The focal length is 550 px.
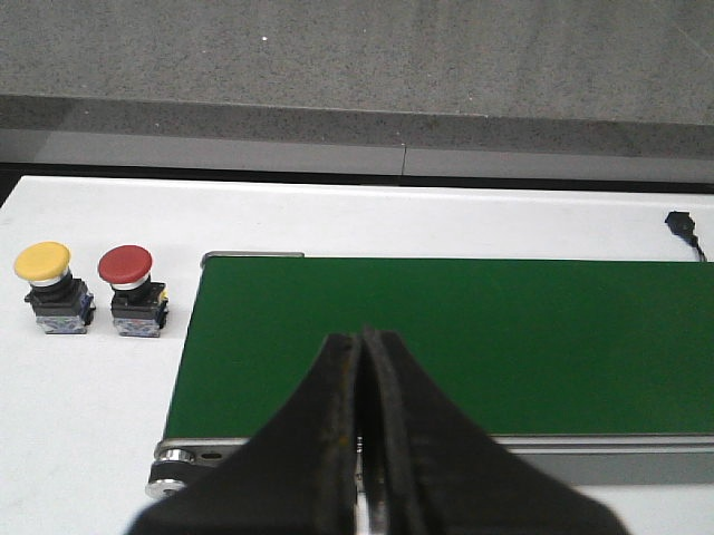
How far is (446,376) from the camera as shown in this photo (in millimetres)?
362

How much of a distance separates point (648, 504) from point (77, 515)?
0.378 m

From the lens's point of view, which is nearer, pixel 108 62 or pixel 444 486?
pixel 444 486

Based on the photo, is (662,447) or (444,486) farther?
(662,447)

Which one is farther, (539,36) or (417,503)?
(539,36)

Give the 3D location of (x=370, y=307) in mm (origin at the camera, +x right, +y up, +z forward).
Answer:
(9, -47, 401)

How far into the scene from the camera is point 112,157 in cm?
59.3

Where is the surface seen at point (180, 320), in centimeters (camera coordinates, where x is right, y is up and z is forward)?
(-15.2, -6.6, 46.9)

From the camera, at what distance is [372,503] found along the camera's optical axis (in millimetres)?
98

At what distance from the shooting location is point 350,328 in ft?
1.272

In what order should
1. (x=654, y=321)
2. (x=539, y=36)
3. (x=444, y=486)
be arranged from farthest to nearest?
(x=539, y=36)
(x=654, y=321)
(x=444, y=486)

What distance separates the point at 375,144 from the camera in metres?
0.578

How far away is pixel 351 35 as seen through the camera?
0.673m

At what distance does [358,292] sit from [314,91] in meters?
0.254

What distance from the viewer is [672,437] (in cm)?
34.2

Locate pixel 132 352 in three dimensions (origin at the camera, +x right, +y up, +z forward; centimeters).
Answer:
(-18.2, -8.8, 44.3)

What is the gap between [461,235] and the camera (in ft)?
1.847

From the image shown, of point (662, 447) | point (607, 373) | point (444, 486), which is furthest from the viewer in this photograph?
point (607, 373)

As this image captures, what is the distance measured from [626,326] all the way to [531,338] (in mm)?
73

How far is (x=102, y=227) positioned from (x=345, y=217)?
241 mm

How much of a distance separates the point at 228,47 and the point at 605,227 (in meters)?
0.462

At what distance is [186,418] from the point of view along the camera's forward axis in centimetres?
33.1

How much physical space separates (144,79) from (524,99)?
15.58 inches
